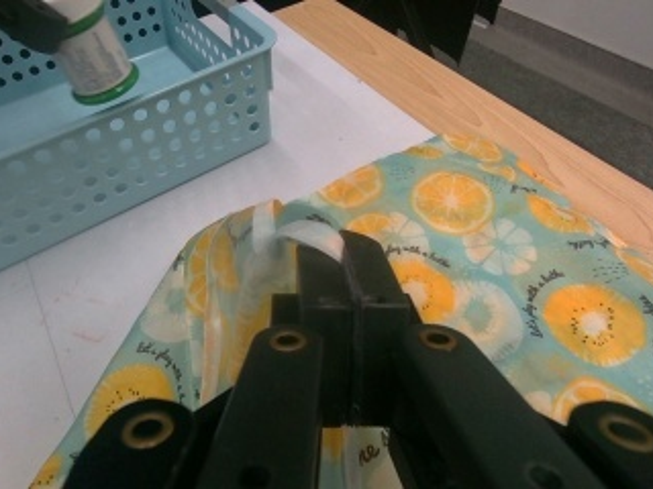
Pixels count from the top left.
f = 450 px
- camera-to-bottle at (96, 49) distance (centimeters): 20.7
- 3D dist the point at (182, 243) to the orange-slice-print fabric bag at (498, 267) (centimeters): 19.8
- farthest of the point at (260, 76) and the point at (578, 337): point at (260, 76)
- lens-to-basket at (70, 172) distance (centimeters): 25.1
